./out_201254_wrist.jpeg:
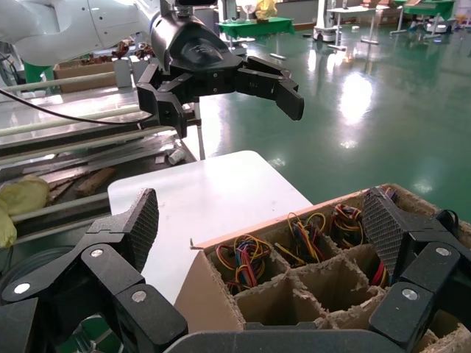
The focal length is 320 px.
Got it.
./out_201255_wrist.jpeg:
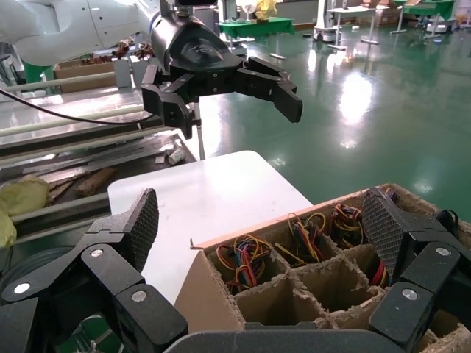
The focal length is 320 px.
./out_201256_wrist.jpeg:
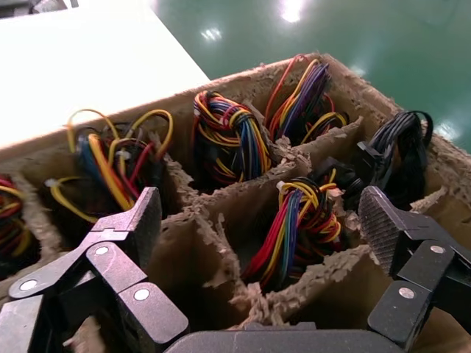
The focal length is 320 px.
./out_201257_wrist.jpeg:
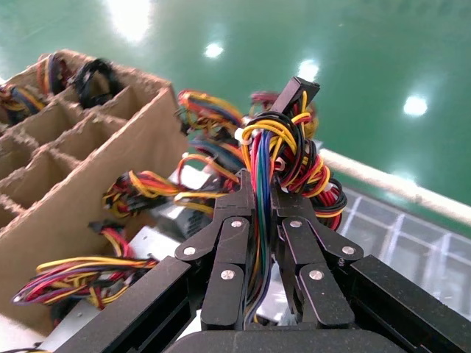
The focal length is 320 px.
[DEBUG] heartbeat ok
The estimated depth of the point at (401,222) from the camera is 516 mm.
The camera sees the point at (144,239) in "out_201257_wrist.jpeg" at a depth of 397 mm.
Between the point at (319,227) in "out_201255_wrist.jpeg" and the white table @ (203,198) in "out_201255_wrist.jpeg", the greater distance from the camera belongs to the white table @ (203,198) in "out_201255_wrist.jpeg".
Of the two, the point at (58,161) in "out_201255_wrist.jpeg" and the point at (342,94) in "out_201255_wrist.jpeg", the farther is the point at (342,94) in "out_201255_wrist.jpeg".
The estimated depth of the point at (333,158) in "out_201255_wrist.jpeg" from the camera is 2641 mm.
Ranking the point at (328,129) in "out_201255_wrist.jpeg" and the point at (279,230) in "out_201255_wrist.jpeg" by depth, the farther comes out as the point at (328,129) in "out_201255_wrist.jpeg".
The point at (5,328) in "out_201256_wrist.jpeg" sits 74 mm from the camera.
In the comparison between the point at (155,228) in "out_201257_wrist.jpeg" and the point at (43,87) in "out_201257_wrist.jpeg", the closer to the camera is the point at (155,228) in "out_201257_wrist.jpeg".
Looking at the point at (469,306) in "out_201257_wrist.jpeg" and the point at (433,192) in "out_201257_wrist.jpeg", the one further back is the point at (433,192) in "out_201257_wrist.jpeg".
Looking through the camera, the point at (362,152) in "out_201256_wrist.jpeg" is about 218 mm away.
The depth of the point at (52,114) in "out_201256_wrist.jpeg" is 559 mm.
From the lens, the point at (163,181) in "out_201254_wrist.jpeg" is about 1079 mm away.
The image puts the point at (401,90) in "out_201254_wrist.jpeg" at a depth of 3894 mm.
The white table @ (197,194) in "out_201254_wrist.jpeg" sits 1011 mm from the camera.
